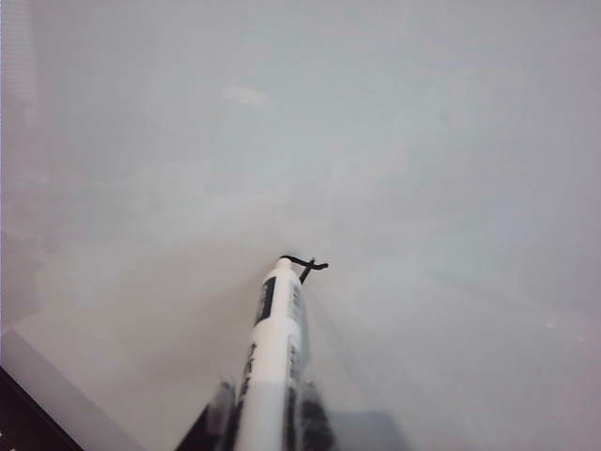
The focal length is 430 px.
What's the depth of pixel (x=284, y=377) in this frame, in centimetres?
10.4
